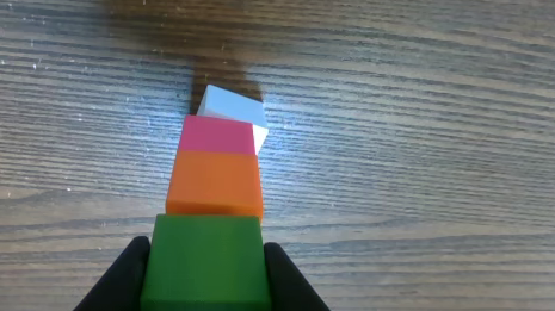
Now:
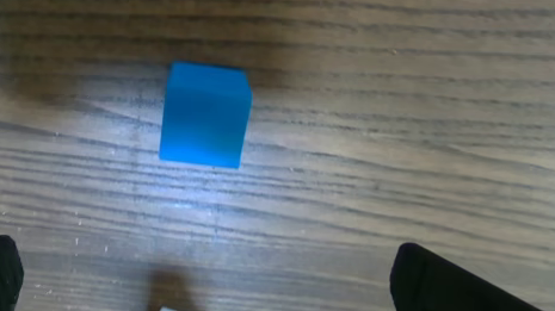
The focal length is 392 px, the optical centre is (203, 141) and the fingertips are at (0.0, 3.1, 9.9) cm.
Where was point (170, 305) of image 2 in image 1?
[216, 80]
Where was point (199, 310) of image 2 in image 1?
[249, 87]
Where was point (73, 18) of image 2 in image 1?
out of view
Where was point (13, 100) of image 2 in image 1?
out of view
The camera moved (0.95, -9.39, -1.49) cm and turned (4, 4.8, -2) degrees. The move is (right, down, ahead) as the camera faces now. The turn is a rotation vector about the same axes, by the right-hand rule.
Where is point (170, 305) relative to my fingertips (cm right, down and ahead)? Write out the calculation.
Match in image 1: (216, 80)
Lens distortion: small
Corrected for the turn = (216, 80) rotated by (-4, -4.8, 2) degrees = (185, 108)
Parallax in y = 108 − 305 = -197 px
Pixels from centre = 108 − 141 = -33 px
Depth = (focal length × move down − pixels from centre × move ahead) / parallax = (392 × (-9.39) − (-33) × (-1.49)) / (-197) = (-3680.88 − 49.17) / (-197) = -3730.05 / (-197) = 18.9 cm
Right of the camera = (x − centre x) × depth / focal length = (170 − 203) × 18.9 / 392 = -1.6 cm
Down from the camera = (y − centre y) × depth / focal length = (305 − 141) × 18.9 / 392 = 7.9 cm
Offset = (right, down, depth) − fingertips = (-1.6, 7.9, 18.9) − (0.0, 3.1, 9.9) = (-1.6, 4.8, 9.0) cm
Is that point where the fingertips would close? no
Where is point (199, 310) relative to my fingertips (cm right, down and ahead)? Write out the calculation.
Match in image 1: (249, 87)
Lens distortion: small
Corrected for the turn = (249, 87) rotated by (-4, -4.8, 2) degrees = (217, 116)
Parallax in y = 116 − 310 = -194 px
Pixels from centre = 116 − 141 = -25 px
Depth = (focal length × move down − pixels from centre × move ahead) / parallax = (392 × (-9.39) − (-25) × (-1.49)) / (-194) = (-3680.88 − 37.25) / (-194) = -3718.13 / (-194) = 19.2 cm
Right of the camera = (x − centre x) × depth / focal length = (199 − 203) × 19.2 / 392 = -0.2 cm
Down from the camera = (y − centre y) × depth / focal length = (310 − 141) × 19.2 / 392 = 8.3 cm
Offset = (right, down, depth) − fingertips = (-0.2, 8.3, 19.2) − (0.0, 3.1, 9.9) = (-0.2, 5.2, 9.3) cm
Is that point where the fingertips would close? no
